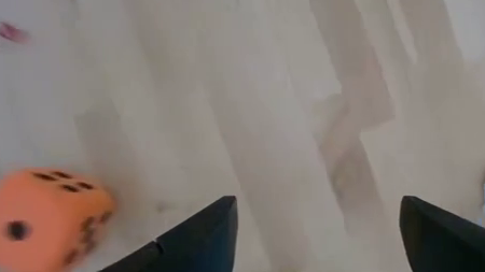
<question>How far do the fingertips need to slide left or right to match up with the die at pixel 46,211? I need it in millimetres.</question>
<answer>left: 204</answer>
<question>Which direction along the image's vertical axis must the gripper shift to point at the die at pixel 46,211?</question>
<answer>down</answer>
